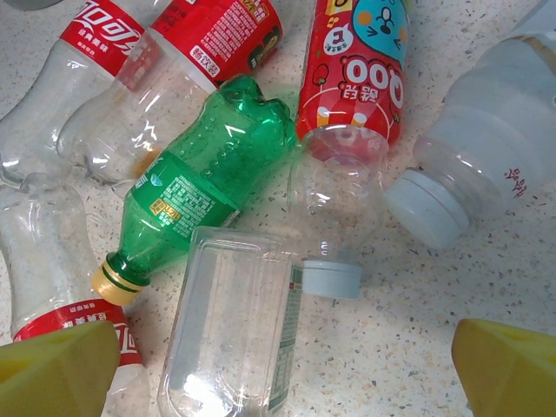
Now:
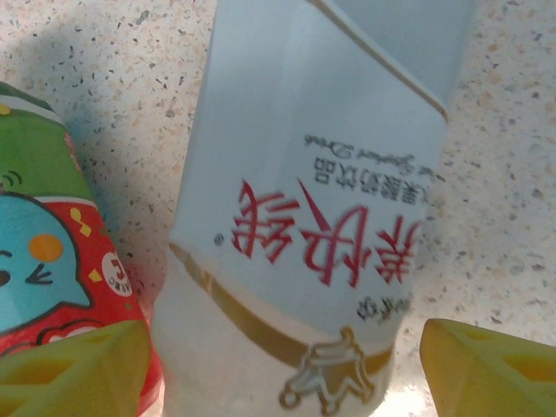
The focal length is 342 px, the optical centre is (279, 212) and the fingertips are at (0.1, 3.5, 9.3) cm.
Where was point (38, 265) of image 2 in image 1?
[399, 38]
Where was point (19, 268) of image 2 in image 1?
[393, 32]
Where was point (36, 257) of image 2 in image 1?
[400, 34]
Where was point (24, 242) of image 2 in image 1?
[399, 26]
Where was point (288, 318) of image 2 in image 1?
out of view
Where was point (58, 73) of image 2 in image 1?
out of view
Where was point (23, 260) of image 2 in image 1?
[396, 31]
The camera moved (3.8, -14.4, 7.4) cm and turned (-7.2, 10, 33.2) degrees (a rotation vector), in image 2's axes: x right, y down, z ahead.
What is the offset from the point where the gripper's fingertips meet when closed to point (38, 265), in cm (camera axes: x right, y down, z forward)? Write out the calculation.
Match in image 1: (399, 38)
Lens distortion: small
Corrected for the turn = (399, 38) rotated by (7.2, -10, -33.2) degrees = (213, -38)
Parallax in y = -38 - 265 = -303 px
Pixels from centre = -38 - 212 = -250 px
Depth = (focal length * move down - pixels from centre * move ahead) / parallax = (342 * (-14.4) - (-250) * 7.4) / (-303) = (-4924.8 - (-1850)) / (-303) = -3074.8 / (-303) = 10.1 cm
Right of the camera = (x - centre x) * depth / focal length = (38 - 279) * 10.1 / 342 = -7.1 cm
Down from the camera = (y - centre y) * depth / focal length = (265 - 212) * 10.1 / 342 = 1.6 cm
Offset = (right, down, depth) - fingertips = (-7.1, 1.6, 10.1) - (0.1, 3.5, 9.3) = (-7.2, -1.9, 0.8) cm
Between the fingers? no
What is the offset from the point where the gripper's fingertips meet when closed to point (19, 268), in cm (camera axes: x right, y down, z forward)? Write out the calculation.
Match in image 1: (393, 32)
Lens distortion: small
Corrected for the turn = (393, 32) rotated by (7.2, -10, -33.2) degrees = (204, -41)
Parallax in y = -41 - 268 = -309 px
Pixels from centre = -41 - 212 = -253 px
Depth = (focal length * move down - pixels from centre * move ahead) / parallax = (342 * (-14.4) - (-253) * 7.4) / (-309) = (-4924.8 - (-1872.2)) / (-309) = -3052.6 / (-309) = 9.9 cm
Right of the camera = (x - centre x) * depth / focal length = (19 - 279) * 9.9 / 342 = -7.5 cm
Down from the camera = (y - centre y) * depth / focal length = (268 - 212) * 9.9 / 342 = 1.6 cm
Offset = (right, down, depth) - fingertips = (-7.5, 1.6, 9.9) - (0.1, 3.5, 9.3) = (-7.6, -1.9, 0.6) cm
Between the fingers? no
